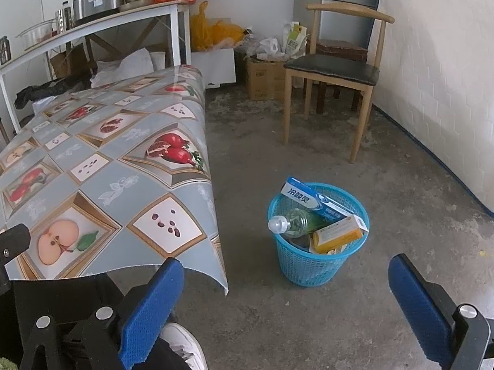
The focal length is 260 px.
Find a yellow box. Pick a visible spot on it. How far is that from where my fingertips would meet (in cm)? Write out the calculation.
Where the fingertips would meet: pixel (285, 259), depth ≈ 12.9 cm
Yellow box: pixel (337, 235), depth ≈ 58.9 cm
Forward = object depth - fingertip depth = 58.9 - 12.9 = 46.0 cm
Right of the fingertips ≈ 12.6 cm
Down from the fingertips ≈ 7.3 cm
Distance = √(forward² + right² + down²) = √(46.0² + 12.6² + 7.3²) = 48.2 cm
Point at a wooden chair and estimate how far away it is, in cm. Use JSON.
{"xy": [332, 69], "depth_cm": 100.4}
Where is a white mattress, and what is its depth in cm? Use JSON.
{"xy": [473, 74], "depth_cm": 90.6}
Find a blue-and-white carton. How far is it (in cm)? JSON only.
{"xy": [312, 200], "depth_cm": 63.6}
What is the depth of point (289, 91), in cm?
109.2
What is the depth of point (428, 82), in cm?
121.1
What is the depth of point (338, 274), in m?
0.733
